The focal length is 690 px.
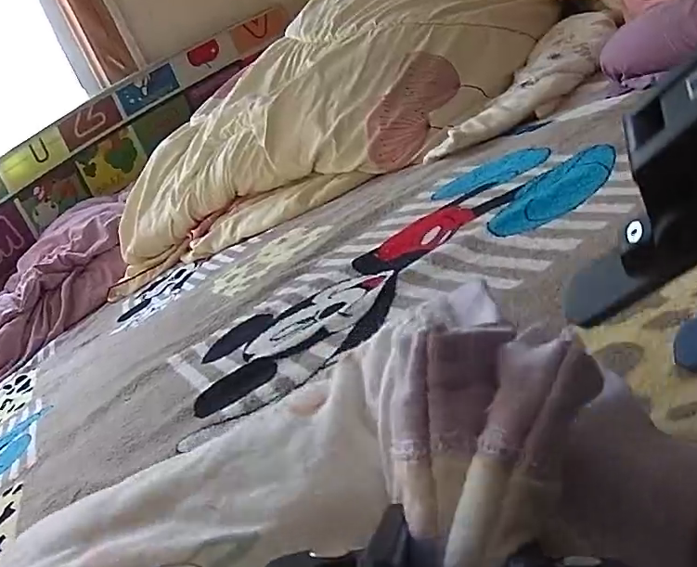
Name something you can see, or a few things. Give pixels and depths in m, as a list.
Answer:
- cream quilt (347,113): 0.877 m
- Mickey Mouse blanket (310,317): 0.515 m

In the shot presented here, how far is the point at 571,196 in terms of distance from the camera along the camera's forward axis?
0.475 m

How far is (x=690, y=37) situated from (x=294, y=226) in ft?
1.676

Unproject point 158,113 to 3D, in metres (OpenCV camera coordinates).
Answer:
(-0.505, -0.448, 1.732)

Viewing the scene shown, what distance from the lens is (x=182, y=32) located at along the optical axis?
176.0cm

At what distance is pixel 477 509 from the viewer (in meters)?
0.113

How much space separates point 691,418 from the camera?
0.211 meters

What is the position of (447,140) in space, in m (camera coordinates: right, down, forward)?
(0.106, -0.159, 0.751)

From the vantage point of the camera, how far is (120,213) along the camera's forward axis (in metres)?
1.361

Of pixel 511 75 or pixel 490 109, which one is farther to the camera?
pixel 511 75

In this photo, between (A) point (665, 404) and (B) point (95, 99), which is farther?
(B) point (95, 99)

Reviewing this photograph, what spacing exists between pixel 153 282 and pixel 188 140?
9.62 inches

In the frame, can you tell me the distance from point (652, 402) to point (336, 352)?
232 mm

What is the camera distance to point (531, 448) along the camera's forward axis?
0.397ft

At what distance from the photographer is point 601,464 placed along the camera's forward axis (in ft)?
0.450

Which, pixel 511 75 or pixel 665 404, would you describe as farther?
pixel 511 75

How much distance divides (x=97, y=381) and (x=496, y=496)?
2.243 ft

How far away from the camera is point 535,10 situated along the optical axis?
94.3cm
